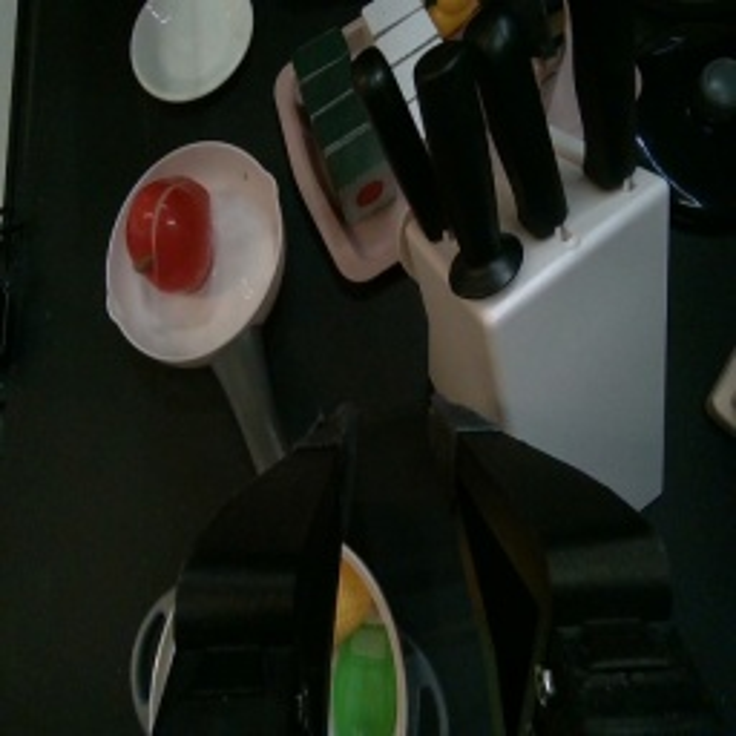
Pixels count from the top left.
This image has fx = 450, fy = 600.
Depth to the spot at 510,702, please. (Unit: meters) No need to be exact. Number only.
0.10

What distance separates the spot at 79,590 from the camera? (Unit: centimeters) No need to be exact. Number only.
28

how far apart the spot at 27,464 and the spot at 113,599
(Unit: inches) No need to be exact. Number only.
4

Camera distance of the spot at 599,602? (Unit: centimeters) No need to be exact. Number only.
7

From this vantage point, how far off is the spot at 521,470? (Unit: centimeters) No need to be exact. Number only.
9

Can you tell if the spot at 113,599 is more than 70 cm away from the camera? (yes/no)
no

